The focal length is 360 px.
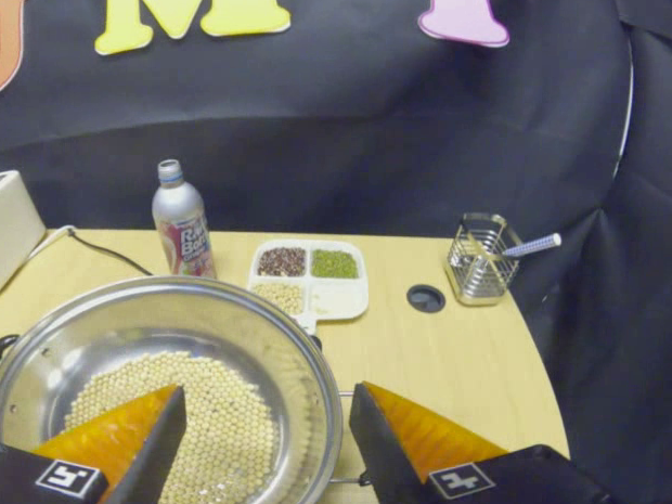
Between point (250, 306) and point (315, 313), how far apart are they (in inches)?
6.22

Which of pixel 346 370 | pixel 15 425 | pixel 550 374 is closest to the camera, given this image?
pixel 15 425

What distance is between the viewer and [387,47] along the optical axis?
0.486 meters

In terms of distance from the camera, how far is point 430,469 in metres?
0.081

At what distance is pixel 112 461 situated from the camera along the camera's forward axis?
71 millimetres

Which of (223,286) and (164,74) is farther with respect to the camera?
(164,74)

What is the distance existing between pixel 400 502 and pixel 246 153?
0.611m

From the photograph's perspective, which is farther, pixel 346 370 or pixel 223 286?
pixel 346 370

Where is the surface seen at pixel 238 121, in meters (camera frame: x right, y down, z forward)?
(-0.158, -0.257, 0.550)

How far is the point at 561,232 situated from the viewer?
2.410 feet

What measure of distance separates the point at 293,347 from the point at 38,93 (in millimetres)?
718

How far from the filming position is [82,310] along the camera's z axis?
24.5 centimetres

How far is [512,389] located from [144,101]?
0.744 meters

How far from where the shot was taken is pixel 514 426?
0.308 meters

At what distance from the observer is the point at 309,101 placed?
0.540 metres

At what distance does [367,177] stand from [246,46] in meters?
0.342

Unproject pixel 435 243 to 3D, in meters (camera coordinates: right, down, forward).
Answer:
(0.173, -0.017, 0.590)

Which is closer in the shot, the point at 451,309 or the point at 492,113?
the point at 451,309

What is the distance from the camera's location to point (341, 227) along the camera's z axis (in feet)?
2.318

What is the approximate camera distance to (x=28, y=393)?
7.30 inches

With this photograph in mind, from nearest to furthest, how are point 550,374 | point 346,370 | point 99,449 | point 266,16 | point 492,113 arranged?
point 99,449 → point 346,370 → point 266,16 → point 492,113 → point 550,374

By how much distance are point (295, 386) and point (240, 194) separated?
0.487 metres

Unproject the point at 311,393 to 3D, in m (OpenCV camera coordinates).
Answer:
(-0.013, 0.111, 0.225)
